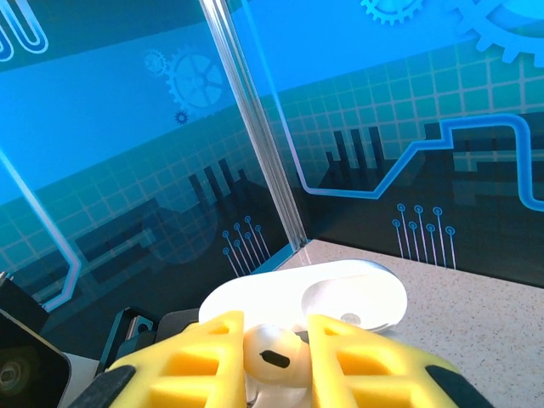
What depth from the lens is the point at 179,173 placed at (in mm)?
750

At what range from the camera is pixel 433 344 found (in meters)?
0.51

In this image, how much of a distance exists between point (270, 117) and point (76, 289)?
570 millimetres

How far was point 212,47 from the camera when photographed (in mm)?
771

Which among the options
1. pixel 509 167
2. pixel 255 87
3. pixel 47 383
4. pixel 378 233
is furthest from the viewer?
pixel 255 87

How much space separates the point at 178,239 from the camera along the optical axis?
76.1 centimetres

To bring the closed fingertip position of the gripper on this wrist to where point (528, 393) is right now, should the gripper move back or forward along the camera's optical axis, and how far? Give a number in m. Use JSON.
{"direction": "forward", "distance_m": 0.316}

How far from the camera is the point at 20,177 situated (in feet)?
1.87

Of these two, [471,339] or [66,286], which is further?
[66,286]

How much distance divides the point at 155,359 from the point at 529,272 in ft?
2.17

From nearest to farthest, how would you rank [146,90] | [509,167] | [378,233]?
[509,167] → [146,90] → [378,233]

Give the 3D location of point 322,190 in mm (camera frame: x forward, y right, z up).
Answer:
(823, 122, 41)

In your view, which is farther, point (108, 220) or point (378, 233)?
point (378, 233)

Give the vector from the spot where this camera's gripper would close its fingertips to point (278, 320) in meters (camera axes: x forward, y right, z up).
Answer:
(0.004, 0.000, 0.002)

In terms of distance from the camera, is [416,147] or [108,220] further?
[108,220]

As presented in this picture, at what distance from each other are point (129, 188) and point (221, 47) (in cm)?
38.8

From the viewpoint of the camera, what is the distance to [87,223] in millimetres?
640

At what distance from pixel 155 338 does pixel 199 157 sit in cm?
67.7

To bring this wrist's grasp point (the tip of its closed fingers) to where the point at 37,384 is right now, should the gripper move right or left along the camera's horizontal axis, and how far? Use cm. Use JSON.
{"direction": "left", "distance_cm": 7.3}

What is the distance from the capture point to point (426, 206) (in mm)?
629

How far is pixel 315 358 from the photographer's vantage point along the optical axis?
6.6 centimetres

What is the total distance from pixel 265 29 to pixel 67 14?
1.226 feet

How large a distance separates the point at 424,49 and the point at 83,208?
65.6cm

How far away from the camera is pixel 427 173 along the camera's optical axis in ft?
1.95

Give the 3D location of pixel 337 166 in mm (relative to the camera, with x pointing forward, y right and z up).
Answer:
(748, 143, 93)

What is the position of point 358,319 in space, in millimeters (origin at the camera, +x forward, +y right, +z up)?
(98, 25, -33)

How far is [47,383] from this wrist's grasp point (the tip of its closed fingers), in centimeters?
7.6
